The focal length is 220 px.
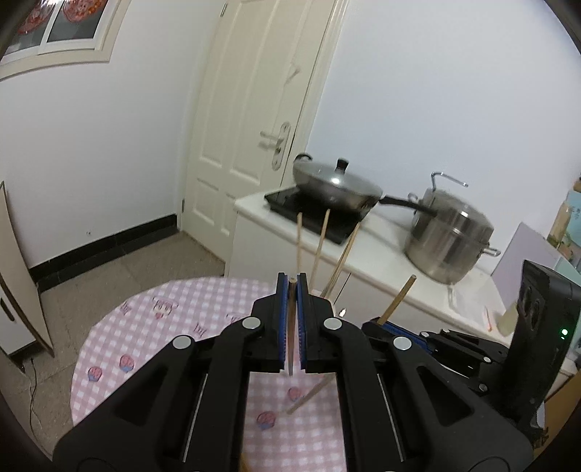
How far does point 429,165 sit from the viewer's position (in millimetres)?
772

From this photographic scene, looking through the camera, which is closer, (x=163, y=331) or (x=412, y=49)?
(x=163, y=331)

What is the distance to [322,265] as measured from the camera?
0.573 metres

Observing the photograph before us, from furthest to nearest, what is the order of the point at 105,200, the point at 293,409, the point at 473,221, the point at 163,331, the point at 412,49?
the point at 105,200, the point at 412,49, the point at 473,221, the point at 163,331, the point at 293,409

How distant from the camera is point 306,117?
38.14 inches

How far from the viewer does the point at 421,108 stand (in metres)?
0.718

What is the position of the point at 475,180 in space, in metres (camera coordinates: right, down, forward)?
(0.748, -0.177, 0.684)

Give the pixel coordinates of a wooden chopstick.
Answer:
[291, 326]

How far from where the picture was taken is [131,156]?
1.143 meters

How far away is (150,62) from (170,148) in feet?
2.192

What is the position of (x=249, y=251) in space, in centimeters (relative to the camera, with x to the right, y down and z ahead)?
(-13.4, 8.4, 68.6)

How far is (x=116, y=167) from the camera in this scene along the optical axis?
1.081 metres

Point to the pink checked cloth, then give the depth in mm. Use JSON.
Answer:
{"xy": [145, 326], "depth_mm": 299}

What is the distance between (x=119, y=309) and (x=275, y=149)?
3.246 ft

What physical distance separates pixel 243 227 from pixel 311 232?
207 millimetres

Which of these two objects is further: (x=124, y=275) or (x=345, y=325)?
(x=124, y=275)

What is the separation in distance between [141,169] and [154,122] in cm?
33.5

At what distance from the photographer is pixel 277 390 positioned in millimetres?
277

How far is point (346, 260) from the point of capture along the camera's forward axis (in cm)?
55.4
